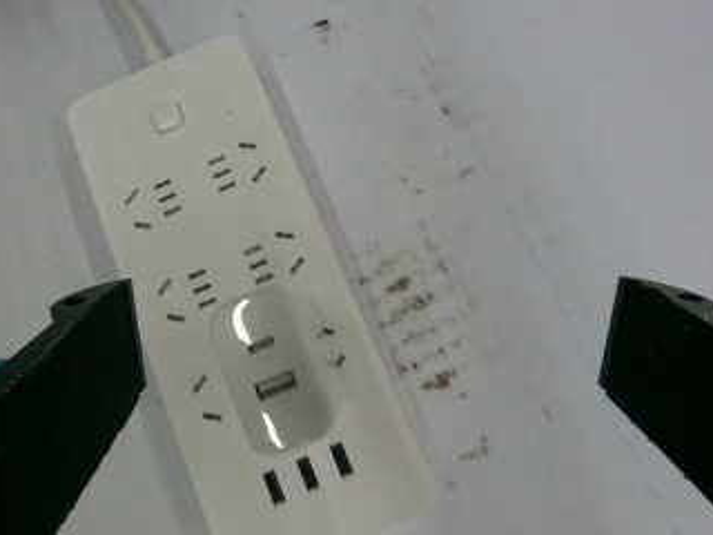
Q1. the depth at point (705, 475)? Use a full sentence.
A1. Point (705, 475) lies at roughly 3.1 inches from the camera.

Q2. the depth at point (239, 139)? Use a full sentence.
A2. Point (239, 139) lies at roughly 7.9 inches from the camera.

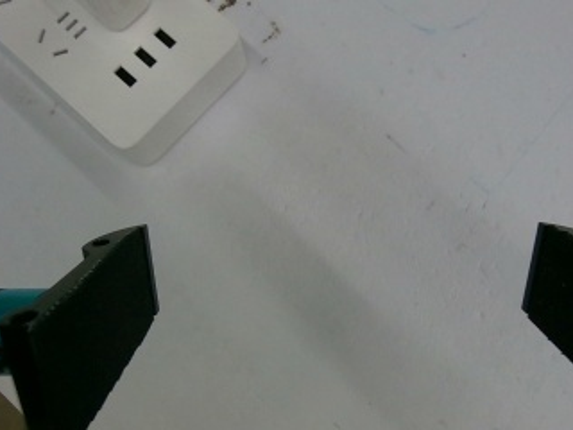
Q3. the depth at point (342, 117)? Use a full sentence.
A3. Point (342, 117) lies at roughly 8.6 inches from the camera.

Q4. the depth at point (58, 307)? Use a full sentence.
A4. Point (58, 307) lies at roughly 2.5 inches from the camera.

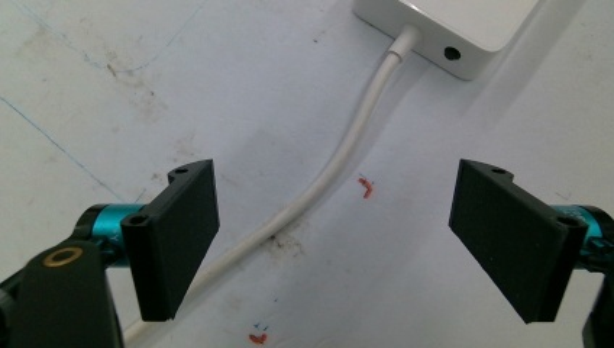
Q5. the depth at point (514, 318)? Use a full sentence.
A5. Point (514, 318) lies at roughly 6.1 inches from the camera.

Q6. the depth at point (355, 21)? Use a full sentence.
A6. Point (355, 21) lies at roughly 7.5 inches from the camera.

